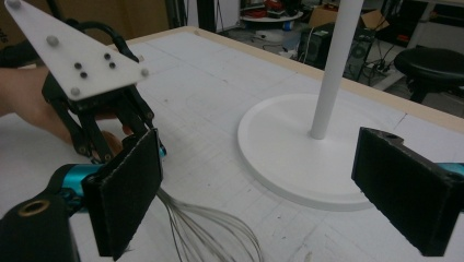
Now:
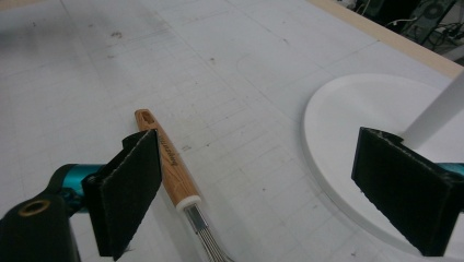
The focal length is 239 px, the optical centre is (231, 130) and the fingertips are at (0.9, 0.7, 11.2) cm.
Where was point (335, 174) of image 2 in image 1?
[264, 166]
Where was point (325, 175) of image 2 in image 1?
[255, 166]
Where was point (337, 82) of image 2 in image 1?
[264, 103]
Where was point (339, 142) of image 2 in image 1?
[266, 143]
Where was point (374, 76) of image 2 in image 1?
[292, 96]
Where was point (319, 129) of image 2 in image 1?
[249, 136]
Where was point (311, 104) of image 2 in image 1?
[243, 120]
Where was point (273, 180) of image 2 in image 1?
[216, 177]
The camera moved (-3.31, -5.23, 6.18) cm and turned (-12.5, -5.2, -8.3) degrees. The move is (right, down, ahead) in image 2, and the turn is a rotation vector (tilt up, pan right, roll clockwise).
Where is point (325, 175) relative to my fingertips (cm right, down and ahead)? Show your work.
In image 1: (255, 166)
Lens distortion: small
Without the rotation = (255, 166) rotated by (12.5, 5.2, 8.3) degrees = (275, 119)
Shift in y = 119 - 175 = -56 px
Pixels from centre = 119 - 130 = -11 px
Depth = (focal length × move down - pixels from centre × move ahead) / shift = (239 × (-5.23) - (-11) × 6.18) / (-56) = (-1249.97 - (-67.98)) / (-56) = -1181.99 / (-56) = 21.1 cm
Right of the camera = (x - centre x) × depth / focal length = (325 - 231) × 21.1 / 239 = 8.3 cm
Down from the camera = (y - centre y) × depth / focal length = (175 - 130) × 21.1 / 239 = 4.0 cm
From the fingertips = (right, down, depth) - fingertips = (8.3, 4.0, 21.1) - (0.9, 0.7, 11.2) = (7.4, 3.3, 9.9) cm
If I closed now, would that point be between the fingertips? no
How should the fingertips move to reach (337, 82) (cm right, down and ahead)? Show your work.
In image 1: (264, 103)
Lens distortion: small
Without the rotation = (264, 103) rotated by (12.5, 5.2, 8.3) degrees = (296, 54)
Shift in x = 296 - 337 = -41 px
Pixels from centre = 296 - 231 = 65 px
Depth = (focal length × move right - pixels from centre × move ahead) / shift = (239 × (-3.31) - 65 × 6.18) / (-41) = (-791.09 - 401.7) / (-41) = -1192.79 / (-41) = 29.1 cm
Right of the camera ≈ 13.0 cm
Down from the camera ≈ -5.9 cm
From the fingertips = (right, down, depth) - fingertips = (13.0, -5.9, 29.1) - (0.9, 0.7, 11.2) = (12.1, -6.6, 17.9) cm
If I closed now, would that point be between the fingertips? no
